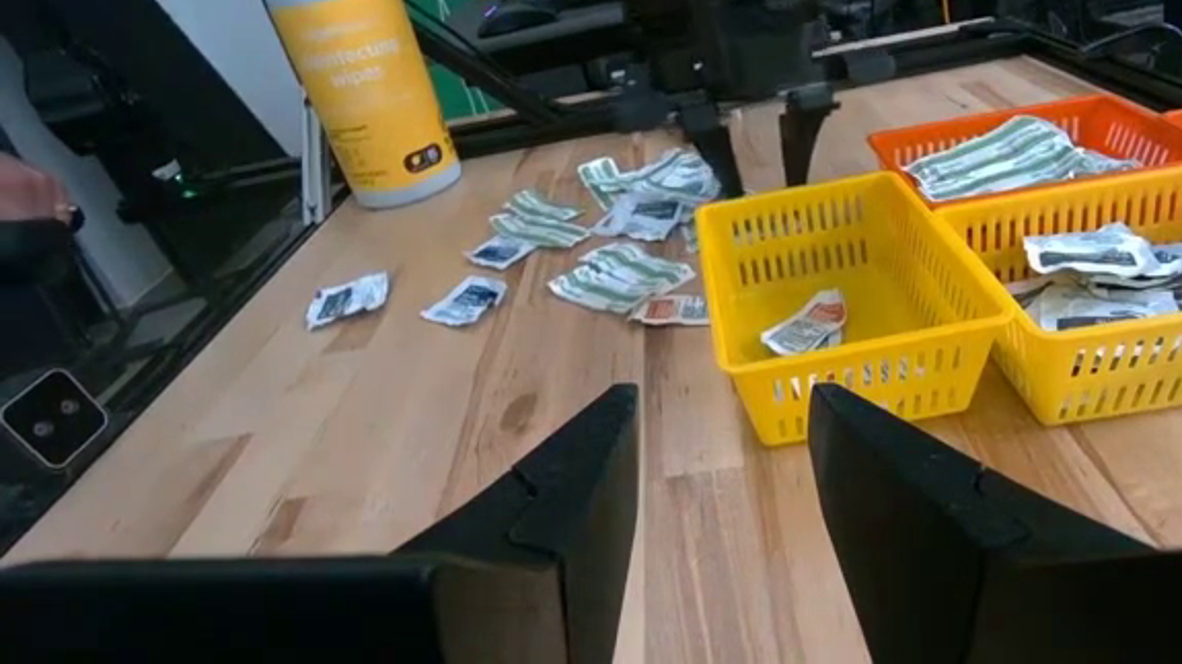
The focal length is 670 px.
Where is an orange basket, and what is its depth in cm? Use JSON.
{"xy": [1121, 130], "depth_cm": 39.5}
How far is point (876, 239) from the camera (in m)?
0.383
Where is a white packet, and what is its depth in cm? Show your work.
Pixel: (358, 297)
Opposite edges: (306, 312), (387, 287)
Size in the image = sqrt((387 - 306)^2 + (312 - 287)^2) = 85 px
Actual size ≈ 5.8 cm
Depth = focal length * actual size / size in the image = 670 * 5.8 / 85 = 45.7 cm
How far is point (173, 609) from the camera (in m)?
0.036
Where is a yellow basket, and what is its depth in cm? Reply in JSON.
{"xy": [847, 235], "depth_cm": 38.5}
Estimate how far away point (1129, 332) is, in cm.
23.6
